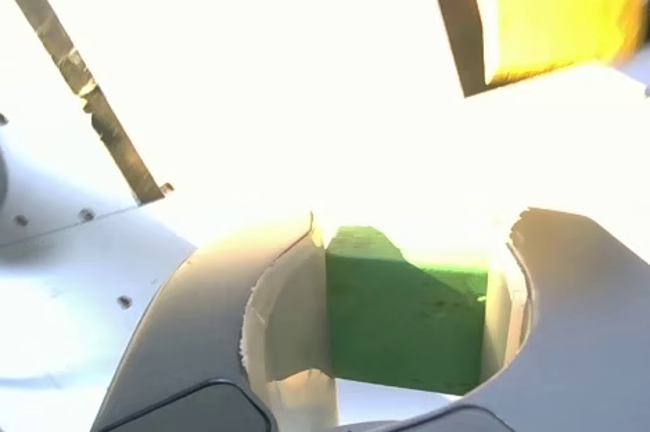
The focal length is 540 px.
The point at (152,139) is 0 mm above the tabletop.
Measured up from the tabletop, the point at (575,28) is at 83 mm.
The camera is 249 mm above the tabletop.
